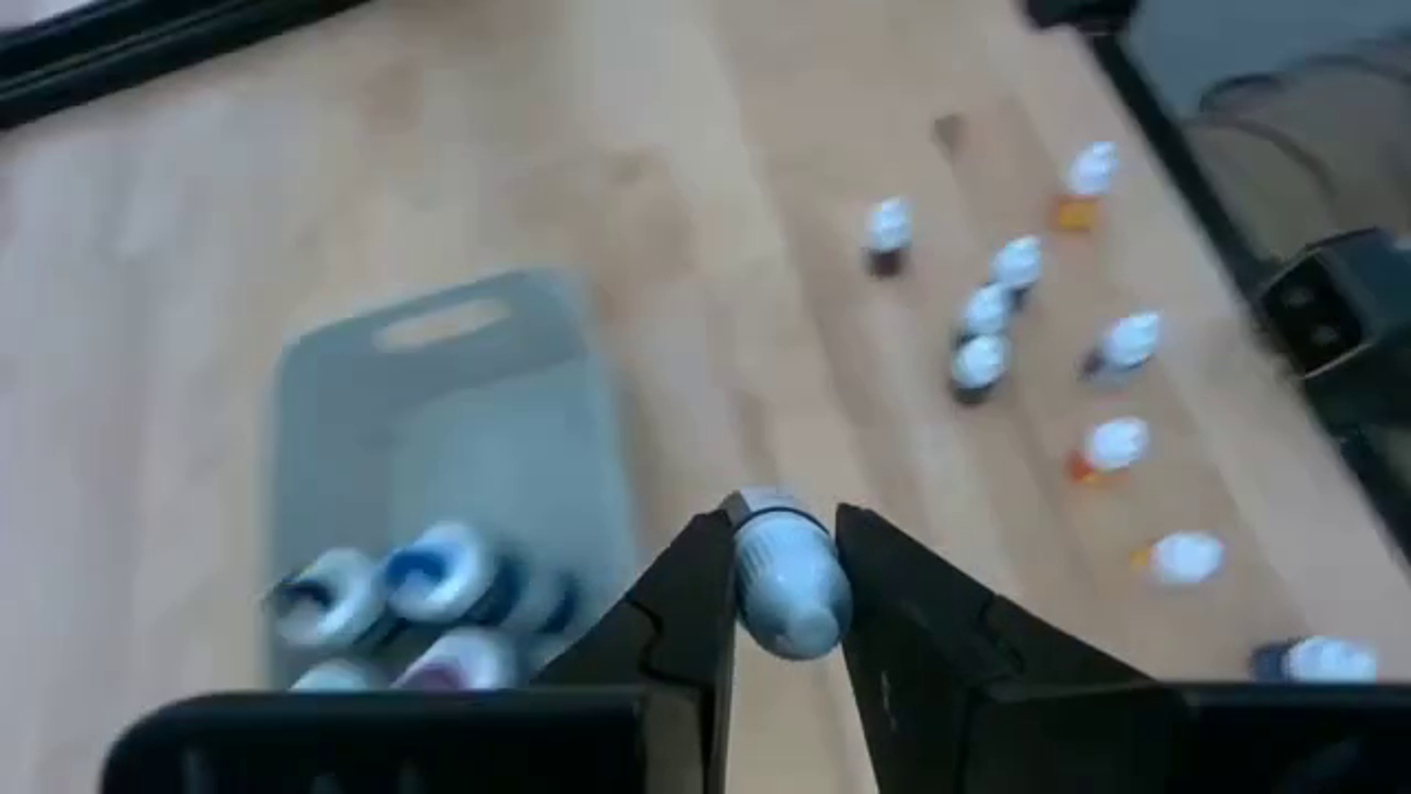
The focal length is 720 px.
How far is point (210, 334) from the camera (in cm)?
41.0
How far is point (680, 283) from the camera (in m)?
0.366
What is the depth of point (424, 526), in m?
0.343
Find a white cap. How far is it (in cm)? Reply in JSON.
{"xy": [785, 585], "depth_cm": 8.7}
